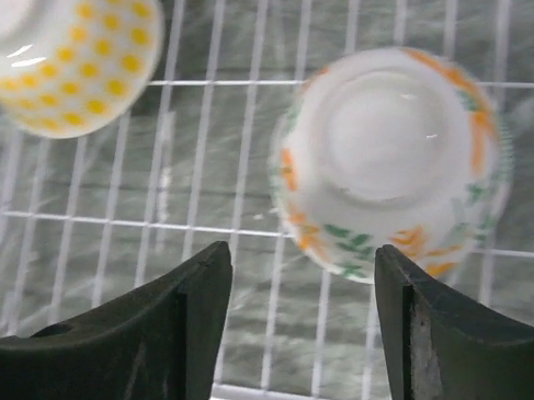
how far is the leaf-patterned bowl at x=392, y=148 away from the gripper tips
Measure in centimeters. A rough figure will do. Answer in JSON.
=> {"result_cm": 5}
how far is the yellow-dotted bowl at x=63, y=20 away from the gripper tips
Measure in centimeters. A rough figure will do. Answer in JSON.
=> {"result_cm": 18}
